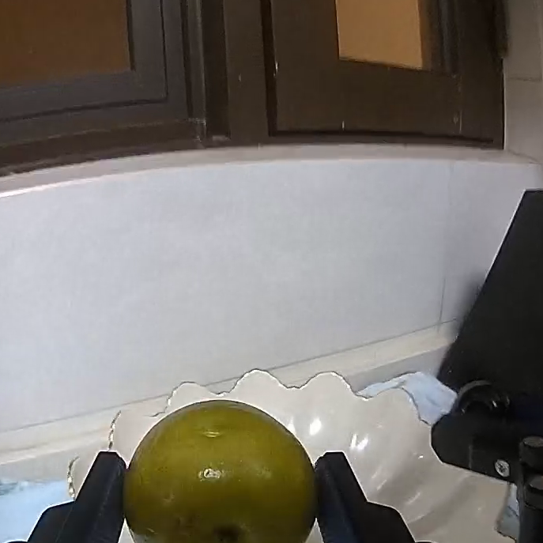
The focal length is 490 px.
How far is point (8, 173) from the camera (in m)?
0.336
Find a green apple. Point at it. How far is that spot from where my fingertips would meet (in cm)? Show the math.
Where the fingertips would meet: at (218, 465), depth ≈ 13.1 cm
Green apple: at (218, 494), depth ≈ 9.9 cm
Forward = object depth − fingertip depth = 9.9 − 13.1 = -3.2 cm
Right of the fingertips ≈ 0.0 cm
Down from the fingertips ≈ -0.2 cm
Total distance = √(forward² + right² + down²) = √((-3.2)² + 0.0² + (-0.2)²) = 3.2 cm
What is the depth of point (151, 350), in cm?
38.9
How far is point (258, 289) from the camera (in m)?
0.405
